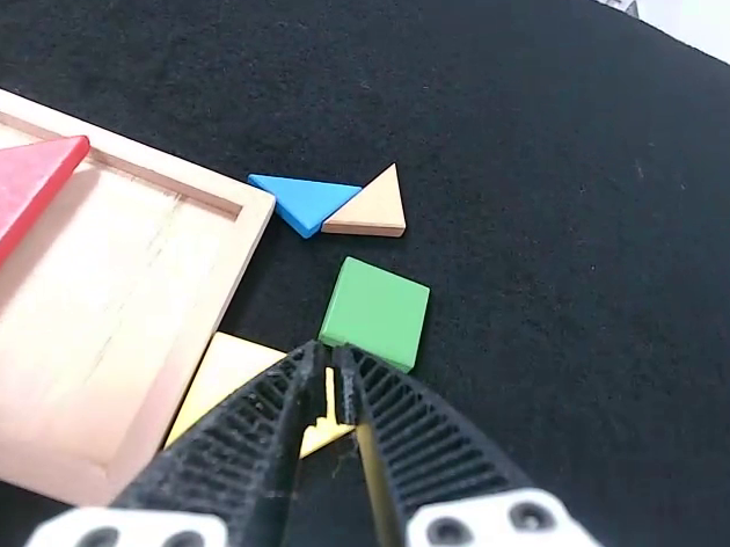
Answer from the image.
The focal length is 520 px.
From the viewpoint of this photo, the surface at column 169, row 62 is 8.7 inches away.
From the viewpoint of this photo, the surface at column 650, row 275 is 9.6 inches away.
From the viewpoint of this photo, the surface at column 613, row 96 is 11.7 inches away.
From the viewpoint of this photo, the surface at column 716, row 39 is 24.1 inches away.
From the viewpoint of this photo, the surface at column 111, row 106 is 8.1 inches away.
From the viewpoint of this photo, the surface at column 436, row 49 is 10.7 inches away.
